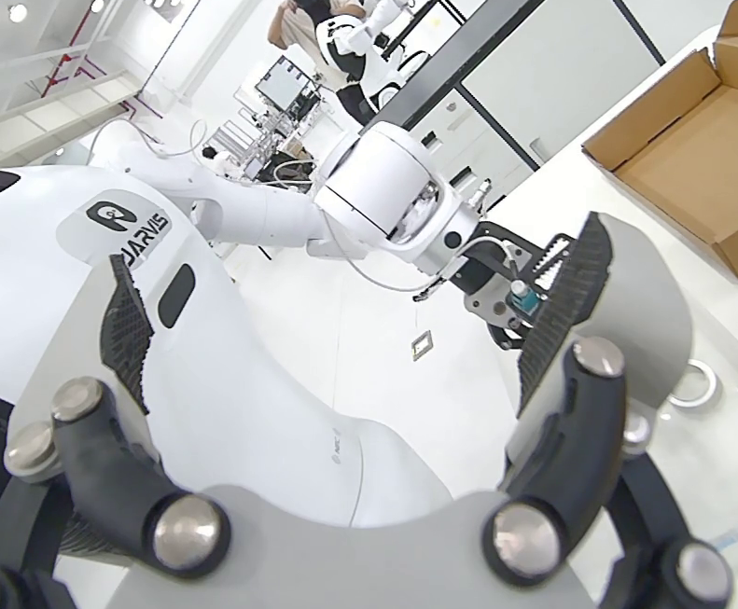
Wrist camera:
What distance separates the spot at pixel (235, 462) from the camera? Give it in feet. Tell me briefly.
Close to 1.2 ft.
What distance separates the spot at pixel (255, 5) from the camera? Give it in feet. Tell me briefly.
Close to 15.5 ft.
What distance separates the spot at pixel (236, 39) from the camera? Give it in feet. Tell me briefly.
Close to 16.2 ft.
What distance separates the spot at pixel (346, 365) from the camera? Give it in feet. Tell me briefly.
Close to 8.3 ft.
